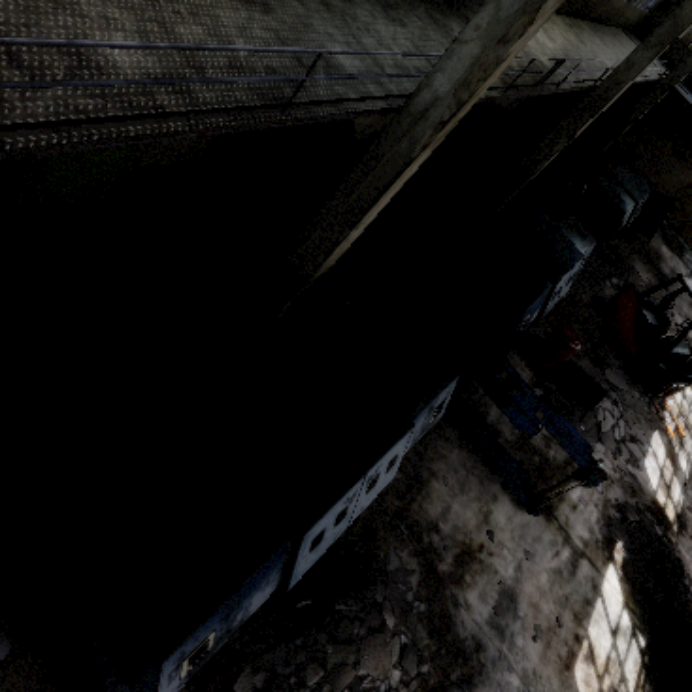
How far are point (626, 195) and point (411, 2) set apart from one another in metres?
12.0

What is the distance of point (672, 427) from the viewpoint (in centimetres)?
1498

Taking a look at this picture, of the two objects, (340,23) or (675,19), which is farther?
(675,19)

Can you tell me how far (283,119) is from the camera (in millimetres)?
5017

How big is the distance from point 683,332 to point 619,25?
1310 centimetres

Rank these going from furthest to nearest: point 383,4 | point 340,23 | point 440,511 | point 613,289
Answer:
point 613,289, point 440,511, point 383,4, point 340,23

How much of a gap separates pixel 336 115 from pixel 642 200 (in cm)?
1607

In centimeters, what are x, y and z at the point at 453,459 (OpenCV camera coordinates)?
(179, 185, 999)

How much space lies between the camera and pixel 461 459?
10094mm

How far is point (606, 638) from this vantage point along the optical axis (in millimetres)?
9739

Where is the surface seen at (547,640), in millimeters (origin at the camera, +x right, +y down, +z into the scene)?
(3007, 4334, 9056)

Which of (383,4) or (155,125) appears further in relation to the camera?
(383,4)

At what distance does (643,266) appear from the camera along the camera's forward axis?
2048 cm

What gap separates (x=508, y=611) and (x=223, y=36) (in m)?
8.30

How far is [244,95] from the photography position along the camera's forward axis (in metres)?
4.86

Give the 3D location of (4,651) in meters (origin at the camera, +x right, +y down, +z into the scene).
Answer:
(-2.92, 2.61, 5.62)

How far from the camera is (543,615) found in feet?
30.4

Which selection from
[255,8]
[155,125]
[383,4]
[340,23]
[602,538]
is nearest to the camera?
[155,125]

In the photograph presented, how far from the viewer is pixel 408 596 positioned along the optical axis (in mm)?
8143

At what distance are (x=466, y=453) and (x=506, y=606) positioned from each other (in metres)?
2.38

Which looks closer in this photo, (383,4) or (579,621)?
(383,4)

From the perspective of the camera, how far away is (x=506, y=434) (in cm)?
1111

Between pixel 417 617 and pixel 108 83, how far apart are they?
283 inches
